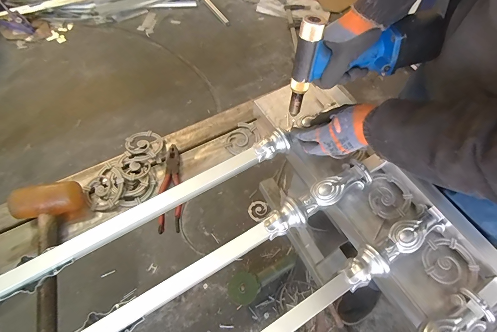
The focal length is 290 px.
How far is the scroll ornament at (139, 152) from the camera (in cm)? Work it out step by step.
Opposite edges: (142, 131), (142, 177)
Real span ~ 10.0 cm
Span in pixels = 177 - 131 = 46 px
Depth = focal length * real span / span in pixels = 290 * 10.0 / 46 = 63.0 cm
